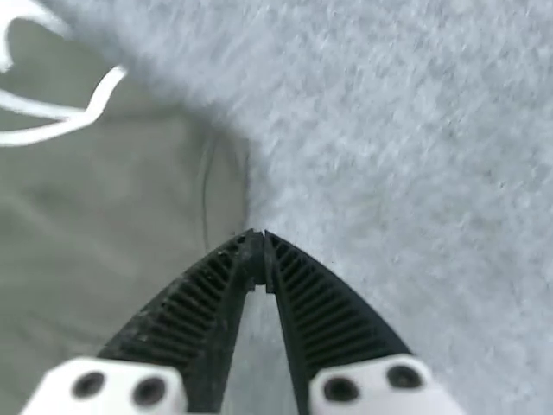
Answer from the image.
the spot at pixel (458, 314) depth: 23.6 cm
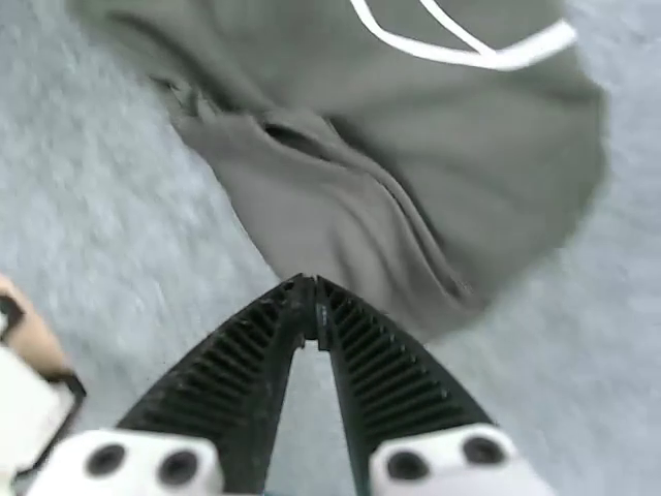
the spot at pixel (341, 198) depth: 20.1 cm
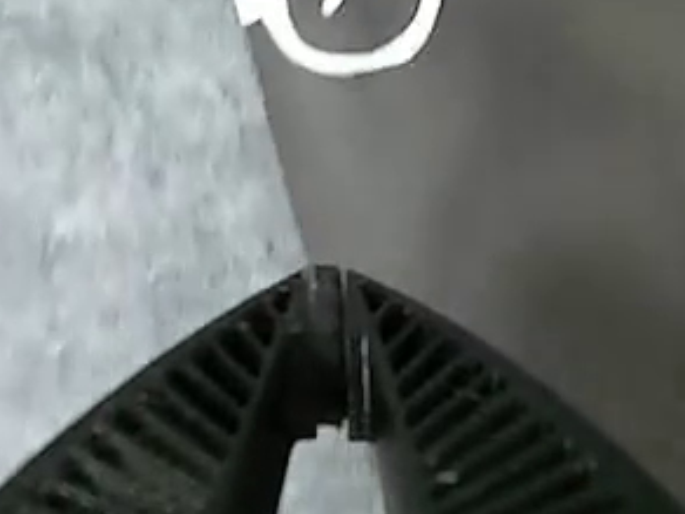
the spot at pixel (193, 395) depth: 10.8 cm
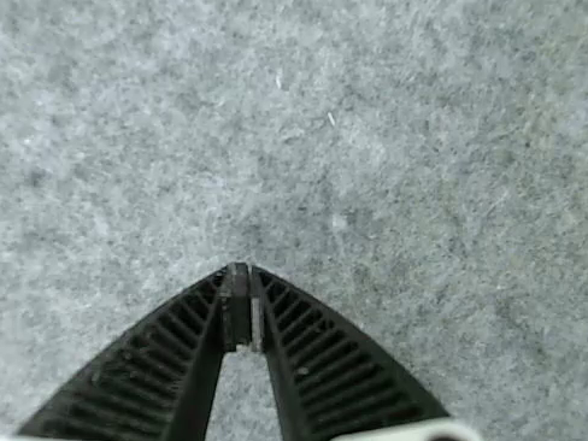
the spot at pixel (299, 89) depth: 11.6 cm
